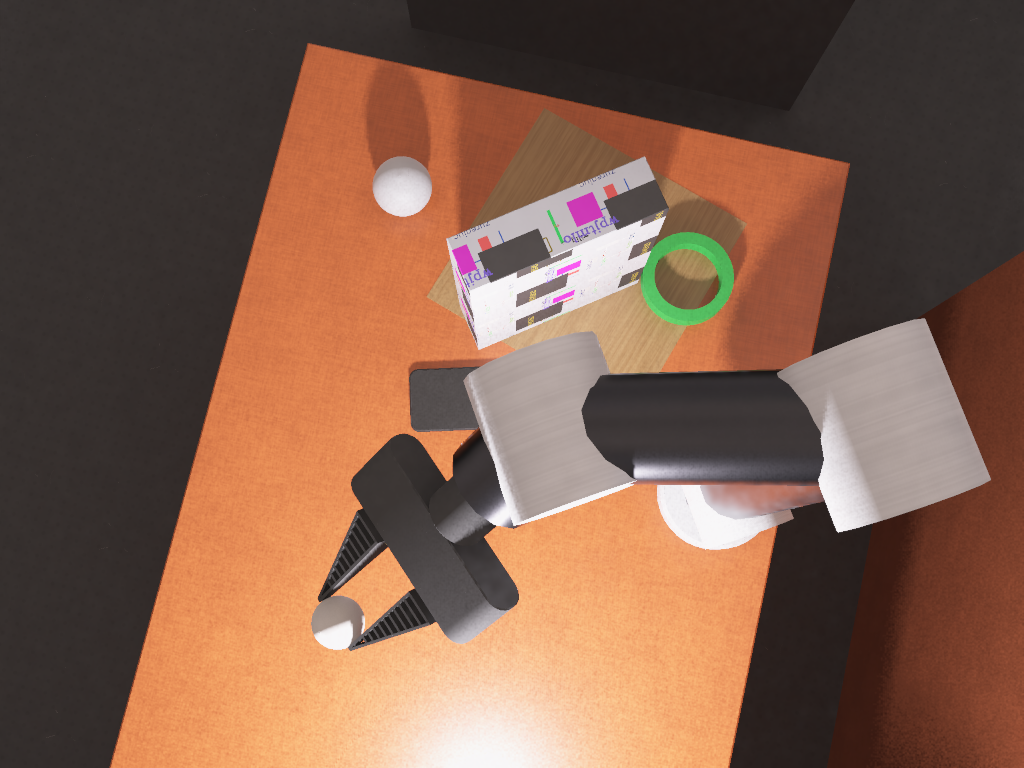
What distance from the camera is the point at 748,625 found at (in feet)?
4.389

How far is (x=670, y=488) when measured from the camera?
4.349 feet

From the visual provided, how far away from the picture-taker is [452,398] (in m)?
1.368

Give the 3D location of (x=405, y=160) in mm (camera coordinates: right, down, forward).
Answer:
(-118, -247, 1358)

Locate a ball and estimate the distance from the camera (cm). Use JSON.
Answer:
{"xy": [402, 186], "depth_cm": 134.6}

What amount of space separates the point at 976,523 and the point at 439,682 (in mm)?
711

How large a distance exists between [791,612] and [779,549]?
4.01 inches

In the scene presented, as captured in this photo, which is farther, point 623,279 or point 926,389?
point 623,279

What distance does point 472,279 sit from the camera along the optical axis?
3.606 feet

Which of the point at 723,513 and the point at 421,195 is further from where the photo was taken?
the point at 421,195

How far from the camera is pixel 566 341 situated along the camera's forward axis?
31.03 inches

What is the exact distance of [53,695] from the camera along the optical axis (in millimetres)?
1963

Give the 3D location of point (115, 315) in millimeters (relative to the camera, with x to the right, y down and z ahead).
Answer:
(-664, -115, 2057)

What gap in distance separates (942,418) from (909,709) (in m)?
1.049

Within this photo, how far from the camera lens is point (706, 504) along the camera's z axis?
1211mm

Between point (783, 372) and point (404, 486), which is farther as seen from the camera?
point (404, 486)

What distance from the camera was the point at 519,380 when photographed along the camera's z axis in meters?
0.780

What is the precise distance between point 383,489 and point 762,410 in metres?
0.302
